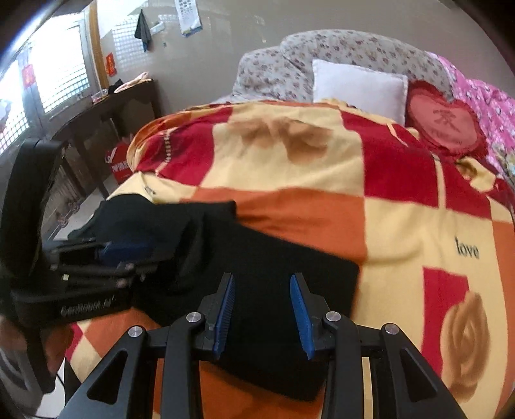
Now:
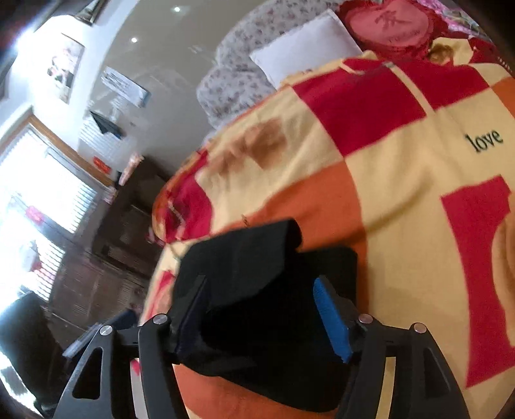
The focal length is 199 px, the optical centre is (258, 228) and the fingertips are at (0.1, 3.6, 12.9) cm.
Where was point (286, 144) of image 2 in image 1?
[324, 154]
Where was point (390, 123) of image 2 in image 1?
[411, 195]
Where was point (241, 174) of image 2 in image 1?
[264, 151]
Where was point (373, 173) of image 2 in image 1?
[382, 222]
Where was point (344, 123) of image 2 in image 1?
[379, 172]
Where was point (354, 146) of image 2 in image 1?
[377, 193]
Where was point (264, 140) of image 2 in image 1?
[306, 138]
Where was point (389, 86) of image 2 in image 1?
[425, 170]
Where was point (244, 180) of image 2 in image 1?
[264, 157]
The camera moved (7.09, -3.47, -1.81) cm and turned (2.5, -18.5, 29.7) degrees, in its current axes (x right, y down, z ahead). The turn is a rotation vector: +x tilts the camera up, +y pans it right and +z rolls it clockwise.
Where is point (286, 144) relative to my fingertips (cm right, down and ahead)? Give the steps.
Match in image 1: (324, 154)
Lens distortion: small
With the camera's turn undone = (324, 154) rotated by (-2.5, 18.5, -29.7) degrees = (348, 111)
Parallax in x = 348 - 286 = 62 px
Pixels from centre = 348 - 258 = 90 px
Depth = (focal length * move right - pixels from centre * move ahead) / parallax = (199 * 7.09 - 90 * (-1.81)) / 62 = (1410.91 - (-162.9)) / 62 = 1573.81 / 62 = 25.4 cm
Right of the camera ≈ 3.8 cm
Down from the camera ≈ -11.5 cm
From the fingertips = (right, down, depth) - fingertips = (3.8, -11.5, 25.4) - (0.1, 3.6, 12.9) = (3.7, -15.1, 12.5) cm
Between the fingers? no
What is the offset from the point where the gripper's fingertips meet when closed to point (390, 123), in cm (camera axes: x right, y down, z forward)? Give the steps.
Match in image 1: (411, 195)
Lens distortion: too large to triangulate
Depth ≈ 16.6 cm
Right of the camera ≈ 15.1 cm
Down from the camera ≈ -12.0 cm
From the fingertips = (right, down, depth) - fingertips = (15.1, -12.0, 16.6) - (0.1, 3.6, 12.9) = (15.0, -15.6, 3.7) cm
Between the fingers? no
